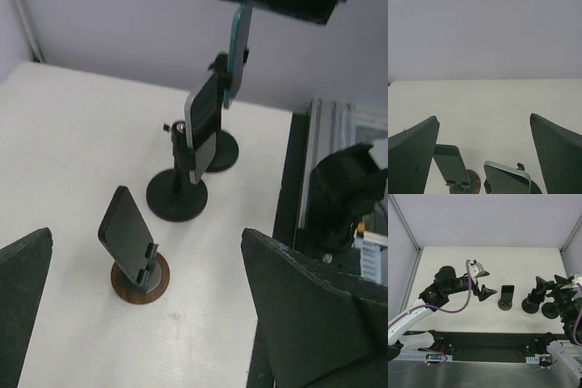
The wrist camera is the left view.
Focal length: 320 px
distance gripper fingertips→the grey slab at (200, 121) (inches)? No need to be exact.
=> The distance separating the grey slab at (200, 121) from the fingertips is 11 in.
